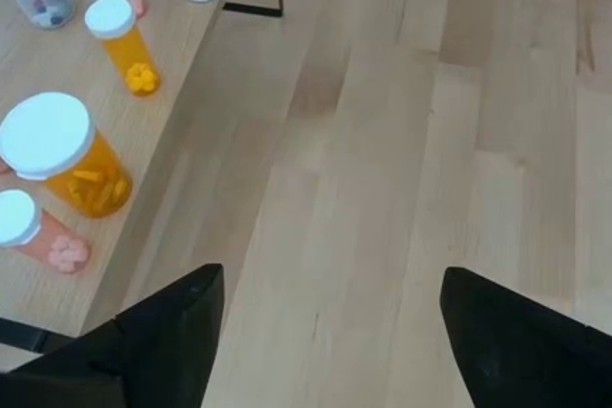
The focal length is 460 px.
forward reach from the jaw tips to the slimmer orange bottle @ x=123, y=47:
7.5in
forward reach from the jaw tips to the large orange bottle @ x=63, y=156:
4.5in
the slimmer orange bottle @ x=123, y=47 vertical displacement from fingertip boresight, wrist camera:
2.1in up
the large orange bottle @ x=63, y=156 vert. offset from the gripper's centerline, wrist cam:
0.2in up
the slimmer orange bottle @ x=123, y=47 lateral side vs the fingertips:
left
gripper lateral delta to the large orange bottle @ x=63, y=156:
4.7in left
